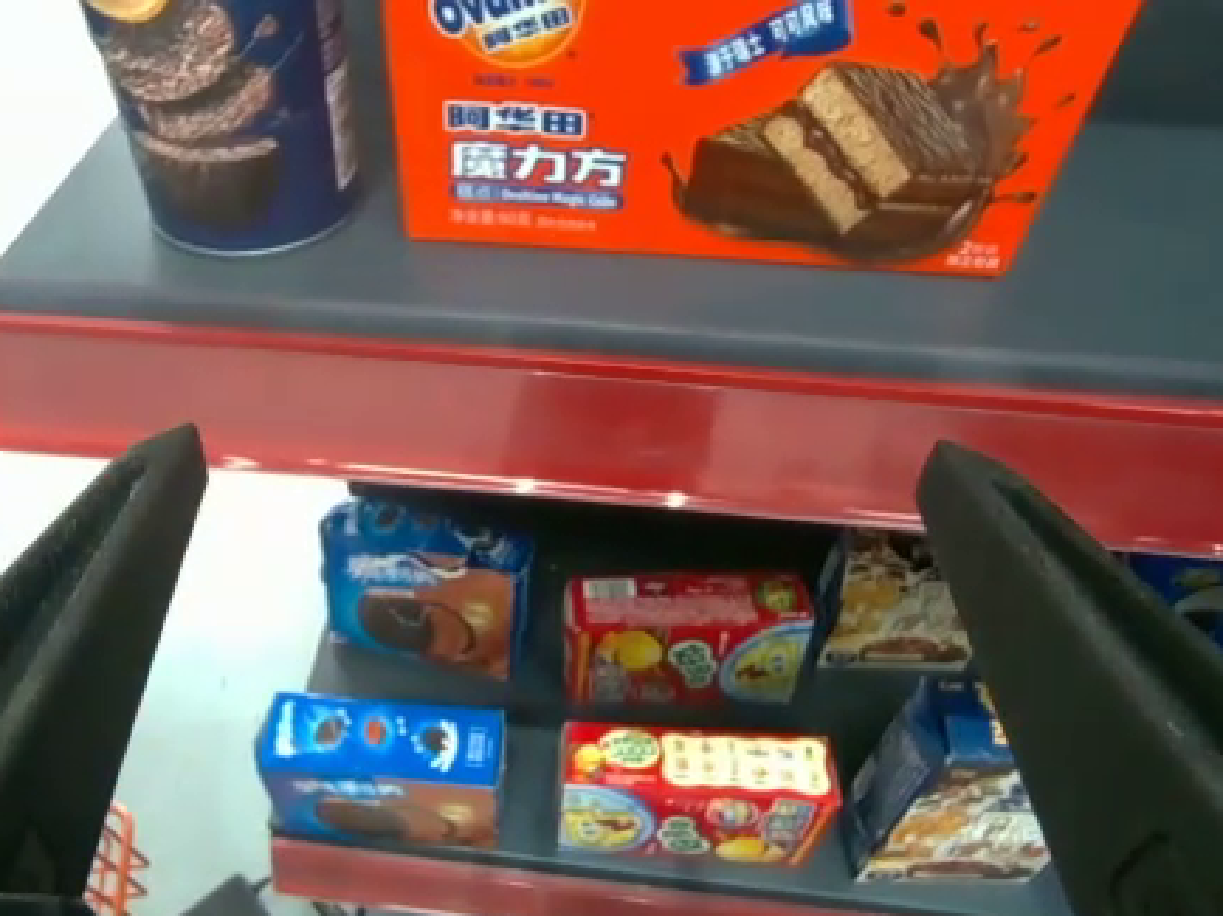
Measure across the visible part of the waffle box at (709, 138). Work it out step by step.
True size ≈ 16.7 cm
Edges: (398, 138), (1072, 138)
Apparent size = 1072 − 398 = 674 px
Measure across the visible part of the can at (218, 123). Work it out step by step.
True size ≈ 6.1 cm
Edges: (129, 131), (353, 113)
Apparent size = √((353 − 129)² + (131 − 113)²) = 225 px
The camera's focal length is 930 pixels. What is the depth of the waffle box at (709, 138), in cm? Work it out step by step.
Depth = focal length × true size ÷ apparent size = 930 × 16.7 ÷ 674 = 23.0 cm
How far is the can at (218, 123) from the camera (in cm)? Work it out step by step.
Depth = focal length × true size ÷ apparent size = 930 × 6.1 ÷ 225 = 25.2 cm
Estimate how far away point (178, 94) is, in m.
0.23
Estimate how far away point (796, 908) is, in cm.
52.3
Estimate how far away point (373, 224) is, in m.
0.27
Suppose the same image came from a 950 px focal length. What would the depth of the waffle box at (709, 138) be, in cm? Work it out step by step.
Depth = focal length × true size ÷ apparent size = 950 × 16.7 ÷ 674 = 23.5 cm
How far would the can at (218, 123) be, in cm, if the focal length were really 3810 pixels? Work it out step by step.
Depth = focal length × true size ÷ apparent size = 3810 × 6.1 ÷ 225 = 103.3 cm
